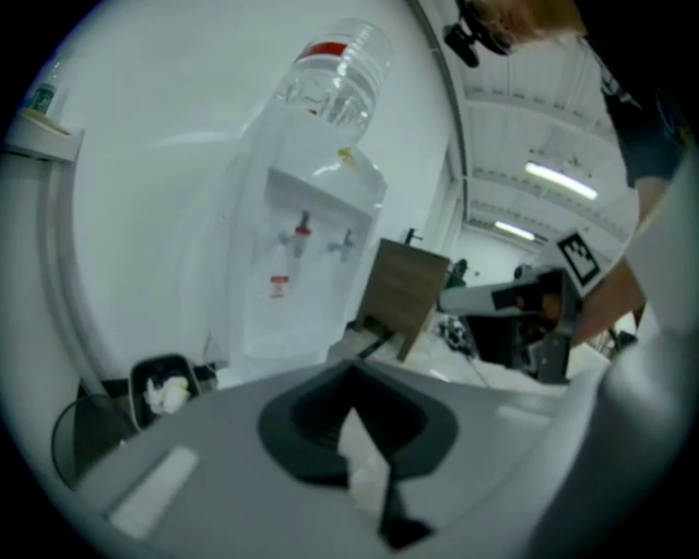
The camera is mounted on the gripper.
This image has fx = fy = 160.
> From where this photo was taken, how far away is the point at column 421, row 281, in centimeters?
95.5
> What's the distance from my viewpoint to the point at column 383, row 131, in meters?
0.705
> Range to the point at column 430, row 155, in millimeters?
1236
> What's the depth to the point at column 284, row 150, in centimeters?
17.2
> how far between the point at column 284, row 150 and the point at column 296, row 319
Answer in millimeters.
312
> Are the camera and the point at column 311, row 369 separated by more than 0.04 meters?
Yes
